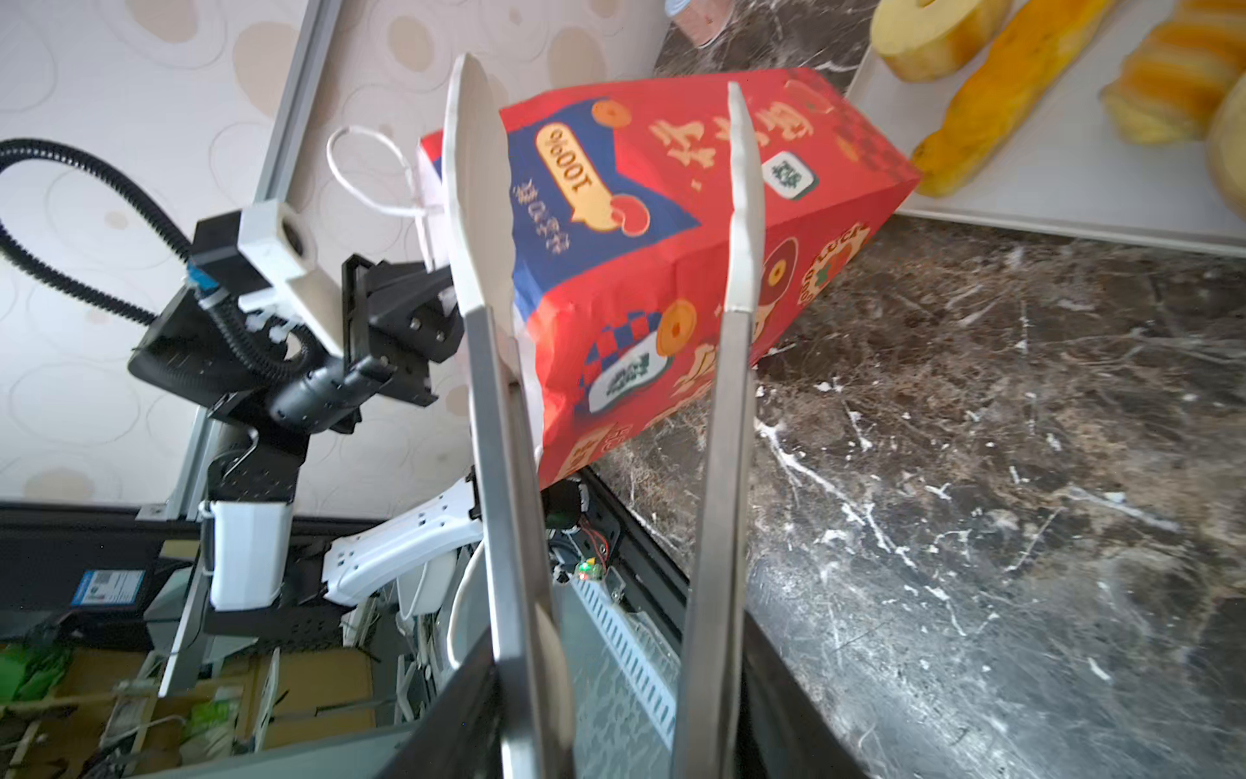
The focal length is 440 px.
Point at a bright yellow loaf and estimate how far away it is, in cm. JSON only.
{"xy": [1049, 30], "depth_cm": 28.0}
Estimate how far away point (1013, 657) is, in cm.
25.4
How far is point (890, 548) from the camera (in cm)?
31.3
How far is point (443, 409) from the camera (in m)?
0.779
